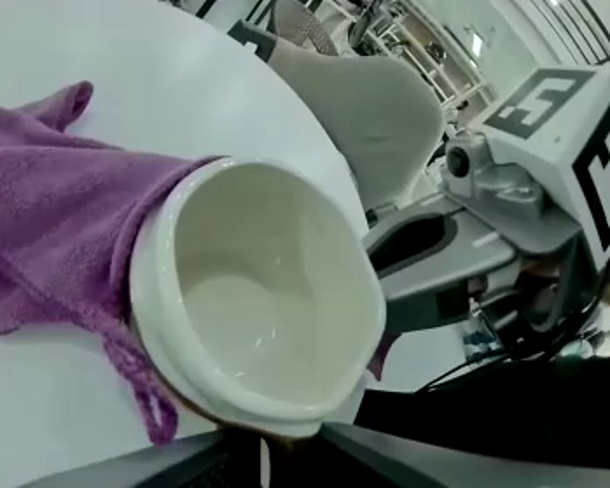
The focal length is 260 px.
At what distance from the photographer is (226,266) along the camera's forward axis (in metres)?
0.12

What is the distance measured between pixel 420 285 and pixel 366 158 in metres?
0.60

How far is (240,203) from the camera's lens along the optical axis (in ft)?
0.36

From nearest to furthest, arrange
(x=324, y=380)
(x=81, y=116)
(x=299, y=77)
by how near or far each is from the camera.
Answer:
(x=324, y=380) < (x=81, y=116) < (x=299, y=77)

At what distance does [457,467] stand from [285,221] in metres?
0.11

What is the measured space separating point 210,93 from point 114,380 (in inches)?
9.69

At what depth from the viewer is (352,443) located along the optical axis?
0.217ft

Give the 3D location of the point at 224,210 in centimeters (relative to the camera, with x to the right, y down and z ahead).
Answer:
(-3.3, -1.5, 10.9)

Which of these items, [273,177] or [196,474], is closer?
[196,474]

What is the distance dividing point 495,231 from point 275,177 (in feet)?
0.36

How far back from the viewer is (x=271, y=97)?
29.2cm

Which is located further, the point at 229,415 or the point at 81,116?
the point at 81,116

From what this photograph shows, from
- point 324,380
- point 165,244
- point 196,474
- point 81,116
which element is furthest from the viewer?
point 81,116

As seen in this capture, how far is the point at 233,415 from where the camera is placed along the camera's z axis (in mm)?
67

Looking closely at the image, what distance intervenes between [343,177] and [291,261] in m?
0.23

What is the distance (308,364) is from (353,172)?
637 mm

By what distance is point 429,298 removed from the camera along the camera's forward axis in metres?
0.12

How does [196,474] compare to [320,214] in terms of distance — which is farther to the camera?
[320,214]

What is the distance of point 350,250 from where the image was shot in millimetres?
118

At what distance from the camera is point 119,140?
0.492ft

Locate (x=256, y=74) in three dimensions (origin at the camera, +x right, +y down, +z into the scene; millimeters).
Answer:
(-53, -203, 294)

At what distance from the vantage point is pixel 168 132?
18.0 cm

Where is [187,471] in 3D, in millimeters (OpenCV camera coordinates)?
(-30, 59, 49)
